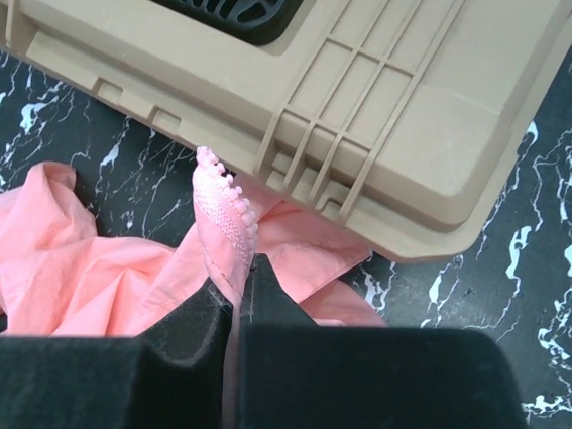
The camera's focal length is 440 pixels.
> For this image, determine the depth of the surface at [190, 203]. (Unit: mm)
460
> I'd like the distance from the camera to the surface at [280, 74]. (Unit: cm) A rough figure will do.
24
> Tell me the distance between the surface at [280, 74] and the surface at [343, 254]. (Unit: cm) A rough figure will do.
17
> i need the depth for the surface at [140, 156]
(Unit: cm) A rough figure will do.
48
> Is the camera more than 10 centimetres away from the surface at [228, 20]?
Yes
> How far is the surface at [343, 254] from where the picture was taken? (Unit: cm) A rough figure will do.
36
